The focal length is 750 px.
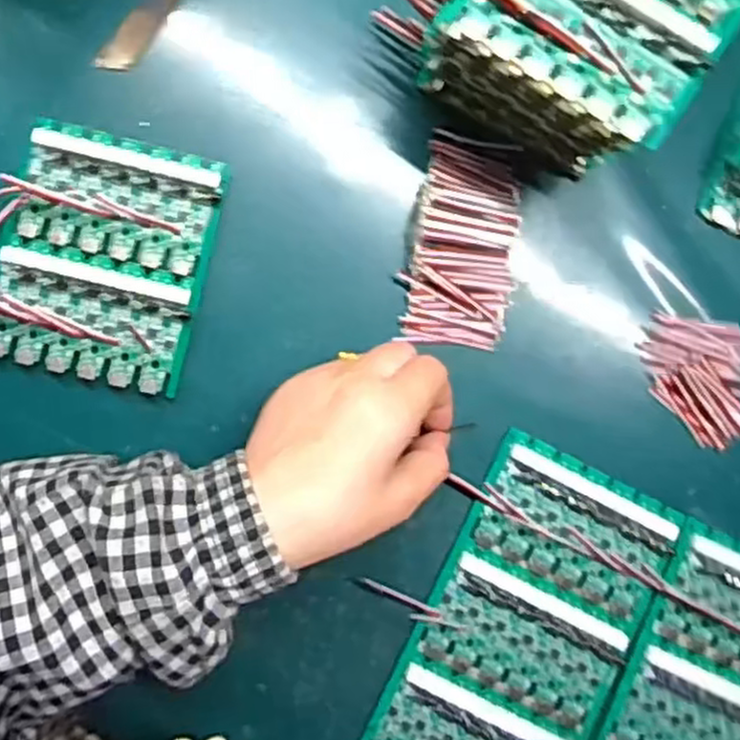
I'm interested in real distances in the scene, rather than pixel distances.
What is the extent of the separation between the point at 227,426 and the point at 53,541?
0.11 meters

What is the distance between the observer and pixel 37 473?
0.34m

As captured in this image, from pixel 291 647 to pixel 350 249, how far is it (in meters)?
0.21

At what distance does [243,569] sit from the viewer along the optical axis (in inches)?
12.46

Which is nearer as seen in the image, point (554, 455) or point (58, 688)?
point (58, 688)

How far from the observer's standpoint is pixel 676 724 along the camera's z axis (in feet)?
1.38

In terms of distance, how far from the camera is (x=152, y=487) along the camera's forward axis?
12.48 inches

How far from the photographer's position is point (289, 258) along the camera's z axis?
0.40m

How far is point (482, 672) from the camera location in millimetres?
408

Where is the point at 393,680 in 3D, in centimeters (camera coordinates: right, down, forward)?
(1.0, 15.9, 40.3)

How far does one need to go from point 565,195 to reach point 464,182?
6.1cm

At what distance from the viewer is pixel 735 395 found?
429mm

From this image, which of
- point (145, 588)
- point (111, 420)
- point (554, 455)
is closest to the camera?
point (145, 588)

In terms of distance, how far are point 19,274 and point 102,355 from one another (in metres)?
0.06

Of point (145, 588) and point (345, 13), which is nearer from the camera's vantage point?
point (145, 588)

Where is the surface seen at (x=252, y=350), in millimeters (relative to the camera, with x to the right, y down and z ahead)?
(-64, -11, 397)

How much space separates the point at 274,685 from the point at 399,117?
310mm

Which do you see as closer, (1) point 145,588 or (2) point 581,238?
(1) point 145,588

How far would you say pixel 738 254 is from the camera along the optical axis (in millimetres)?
431

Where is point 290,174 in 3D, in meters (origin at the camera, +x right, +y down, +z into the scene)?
(-0.045, -0.107, 0.400)

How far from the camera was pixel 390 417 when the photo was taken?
0.34 metres

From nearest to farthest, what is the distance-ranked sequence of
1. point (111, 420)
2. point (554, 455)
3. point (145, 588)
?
point (145, 588), point (111, 420), point (554, 455)

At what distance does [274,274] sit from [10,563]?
7.47 inches
